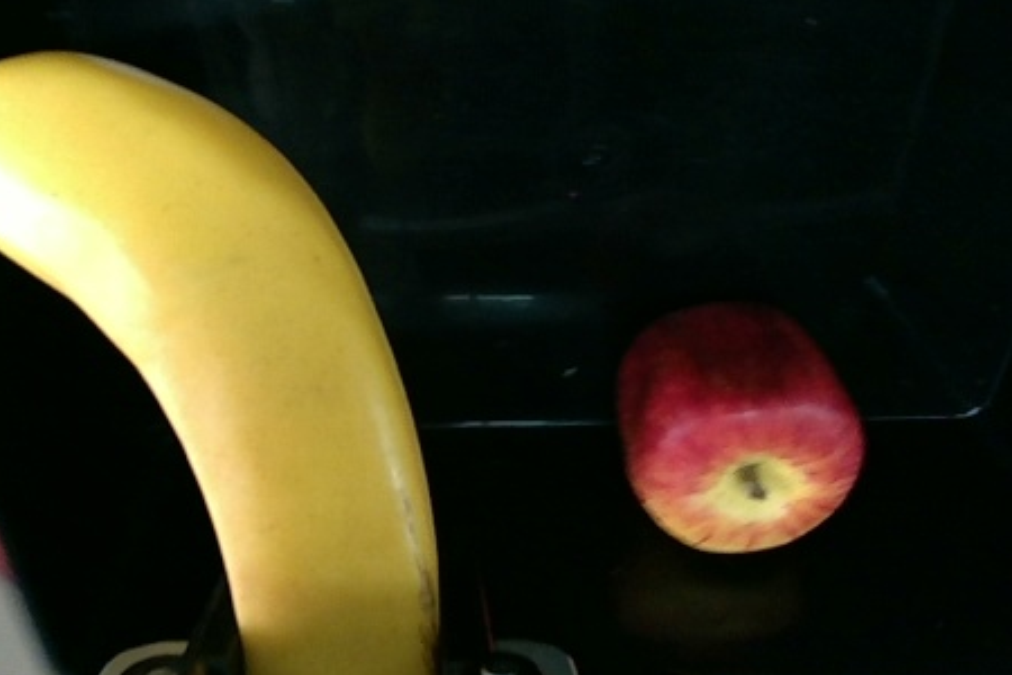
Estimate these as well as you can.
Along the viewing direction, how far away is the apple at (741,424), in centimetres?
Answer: roughly 24.6 cm
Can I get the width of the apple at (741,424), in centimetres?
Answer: roughly 6.5 cm
